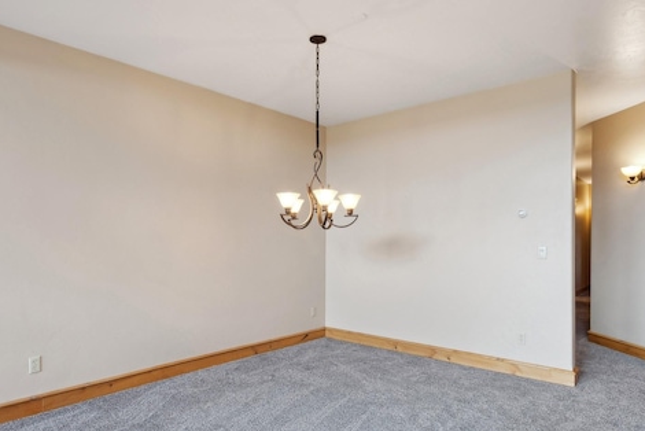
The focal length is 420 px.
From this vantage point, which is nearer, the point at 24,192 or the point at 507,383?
the point at 24,192

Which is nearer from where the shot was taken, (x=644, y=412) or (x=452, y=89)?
(x=644, y=412)

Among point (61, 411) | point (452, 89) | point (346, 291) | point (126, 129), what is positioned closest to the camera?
point (61, 411)

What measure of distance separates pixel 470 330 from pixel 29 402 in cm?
379

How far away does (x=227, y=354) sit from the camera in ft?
13.7

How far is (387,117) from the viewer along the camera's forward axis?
16.4 feet

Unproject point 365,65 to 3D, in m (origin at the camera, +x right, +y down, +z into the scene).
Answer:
(0.35, -1.24, 3.62)

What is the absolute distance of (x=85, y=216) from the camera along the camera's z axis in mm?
3232

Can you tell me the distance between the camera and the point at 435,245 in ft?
14.9

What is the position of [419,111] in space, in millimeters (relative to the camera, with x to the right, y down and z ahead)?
(1050, -1124, 4755)

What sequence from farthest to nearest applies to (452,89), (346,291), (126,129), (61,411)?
(346,291) > (452,89) > (126,129) > (61,411)

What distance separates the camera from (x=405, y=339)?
15.4 ft

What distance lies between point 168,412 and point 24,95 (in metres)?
2.46

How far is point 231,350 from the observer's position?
13.8 feet

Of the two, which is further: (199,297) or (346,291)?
(346,291)

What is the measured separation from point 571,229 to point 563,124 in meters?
0.92

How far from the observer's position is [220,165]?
427 cm

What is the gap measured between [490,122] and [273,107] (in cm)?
225

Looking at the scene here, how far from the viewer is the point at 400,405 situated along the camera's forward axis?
3109 millimetres

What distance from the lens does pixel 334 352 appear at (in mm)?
4609

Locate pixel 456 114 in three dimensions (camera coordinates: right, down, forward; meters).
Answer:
(1.37, -1.03, 4.48)

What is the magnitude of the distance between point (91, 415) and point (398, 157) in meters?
3.81

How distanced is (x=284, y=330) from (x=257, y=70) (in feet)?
9.22
